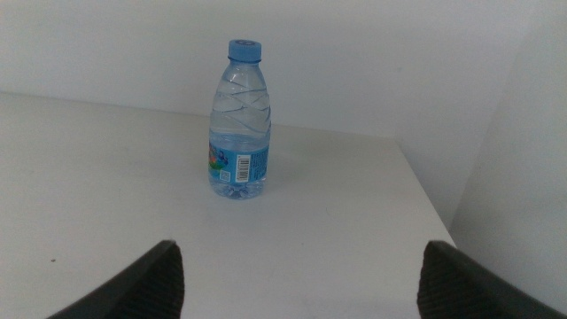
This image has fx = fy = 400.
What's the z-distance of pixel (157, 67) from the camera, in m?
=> roughly 0.607 metres
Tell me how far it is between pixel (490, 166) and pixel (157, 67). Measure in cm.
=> roughly 53.9 centimetres
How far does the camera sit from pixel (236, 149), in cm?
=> roughly 42.6 centimetres
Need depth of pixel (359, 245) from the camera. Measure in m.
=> roughly 0.406 metres
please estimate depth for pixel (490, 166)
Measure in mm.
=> roughly 634 millimetres
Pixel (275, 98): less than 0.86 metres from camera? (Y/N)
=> Y
